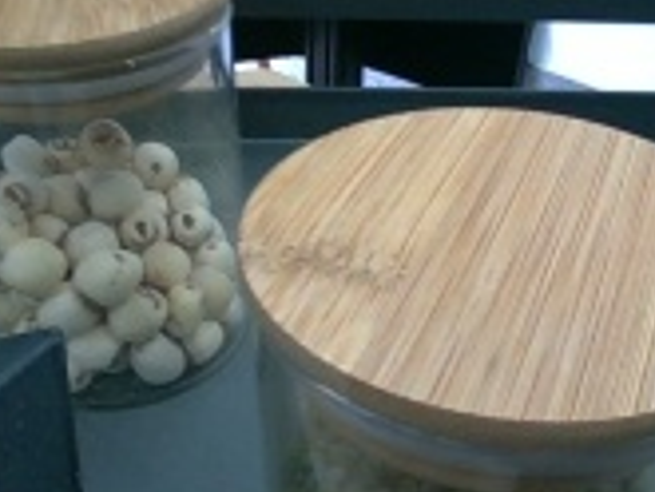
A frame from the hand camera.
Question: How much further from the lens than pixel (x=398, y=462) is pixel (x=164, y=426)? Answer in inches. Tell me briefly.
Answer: About 3.8 in further away.

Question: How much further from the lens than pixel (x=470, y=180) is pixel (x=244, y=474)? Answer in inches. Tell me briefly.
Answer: About 2.5 in further away.

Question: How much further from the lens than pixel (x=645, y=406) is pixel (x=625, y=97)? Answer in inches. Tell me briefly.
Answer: About 7.4 in further away.

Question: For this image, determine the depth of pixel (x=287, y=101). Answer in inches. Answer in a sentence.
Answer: I'd estimate 10.6 in.

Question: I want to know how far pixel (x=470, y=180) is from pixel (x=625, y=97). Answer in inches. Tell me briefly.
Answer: About 7.0 in.

